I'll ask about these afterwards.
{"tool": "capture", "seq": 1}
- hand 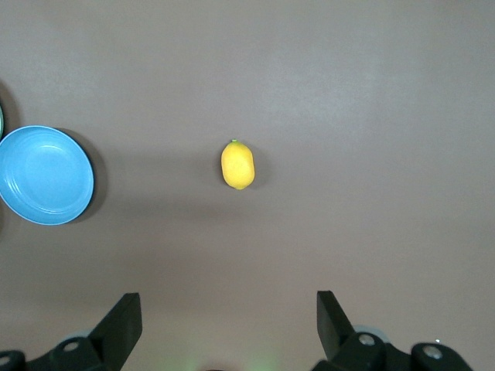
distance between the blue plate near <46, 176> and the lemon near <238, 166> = 0.393 m
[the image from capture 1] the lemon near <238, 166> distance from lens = 0.535 m
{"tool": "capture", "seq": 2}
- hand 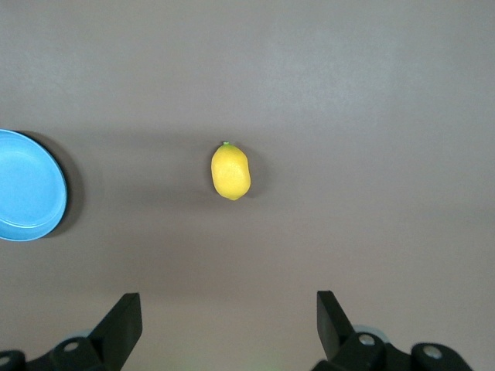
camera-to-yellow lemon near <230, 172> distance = 0.456 m
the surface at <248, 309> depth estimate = 0.585 m
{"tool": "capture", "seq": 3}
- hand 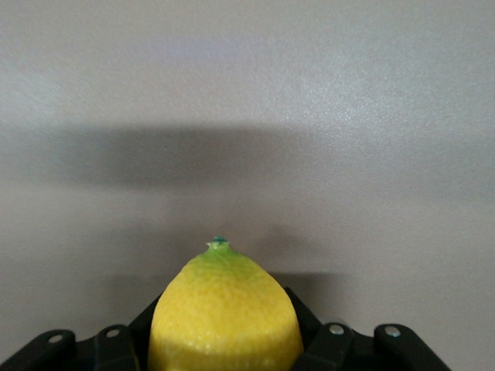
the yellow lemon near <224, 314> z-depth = 0.107 m
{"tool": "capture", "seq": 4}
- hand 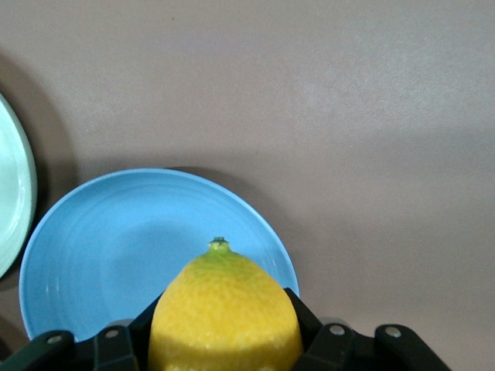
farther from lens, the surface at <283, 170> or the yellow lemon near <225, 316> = the surface at <283, 170>
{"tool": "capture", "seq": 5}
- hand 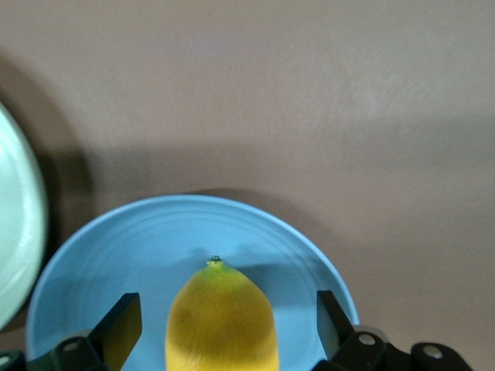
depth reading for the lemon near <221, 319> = 0.141 m
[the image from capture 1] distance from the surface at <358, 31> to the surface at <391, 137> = 0.202 m
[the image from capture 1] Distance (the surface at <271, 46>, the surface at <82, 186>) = 0.454 m
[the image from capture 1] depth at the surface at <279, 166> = 0.590 m
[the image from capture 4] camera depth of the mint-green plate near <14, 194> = 0.210 m
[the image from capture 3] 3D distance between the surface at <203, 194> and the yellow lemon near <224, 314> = 0.065 m
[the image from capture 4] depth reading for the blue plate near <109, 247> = 0.223 m
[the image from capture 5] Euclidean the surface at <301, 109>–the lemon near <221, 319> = 0.123 m
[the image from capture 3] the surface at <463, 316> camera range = 0.162 m
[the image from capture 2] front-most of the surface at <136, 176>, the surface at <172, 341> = the surface at <136, 176>
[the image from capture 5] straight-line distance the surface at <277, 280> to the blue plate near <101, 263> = 0.109 m
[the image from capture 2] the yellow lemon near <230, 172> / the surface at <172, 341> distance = 0.395 m
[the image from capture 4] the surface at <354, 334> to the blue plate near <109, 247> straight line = 0.185 m
